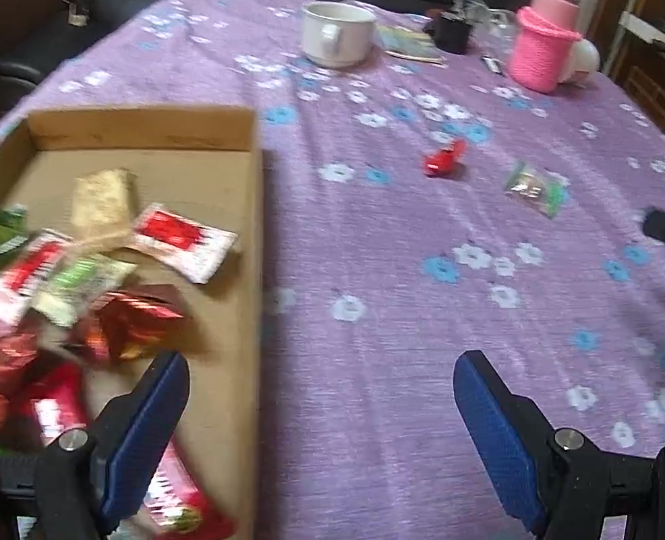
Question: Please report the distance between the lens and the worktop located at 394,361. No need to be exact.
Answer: Maybe 0.21 m.

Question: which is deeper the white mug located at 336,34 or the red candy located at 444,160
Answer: The white mug is more distant.

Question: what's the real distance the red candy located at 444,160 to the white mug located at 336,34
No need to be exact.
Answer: About 0.19 m.

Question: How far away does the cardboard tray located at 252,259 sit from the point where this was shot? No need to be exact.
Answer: I'd say 0.19 m.

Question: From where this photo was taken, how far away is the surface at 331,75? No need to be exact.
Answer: The depth is 0.42 m.

